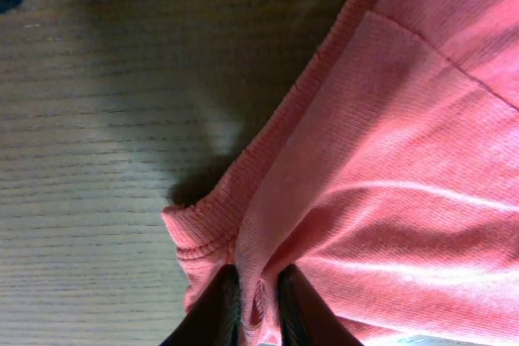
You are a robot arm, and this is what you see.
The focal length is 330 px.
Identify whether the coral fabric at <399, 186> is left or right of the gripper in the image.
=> right
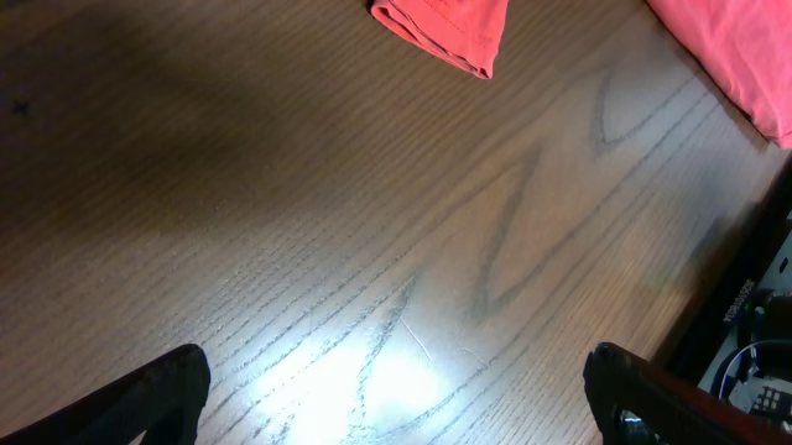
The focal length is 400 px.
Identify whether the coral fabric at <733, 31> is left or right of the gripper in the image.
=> right
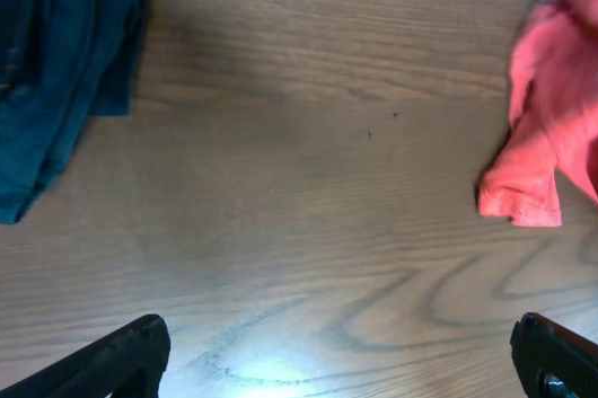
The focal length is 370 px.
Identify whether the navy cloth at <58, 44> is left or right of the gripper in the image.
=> left
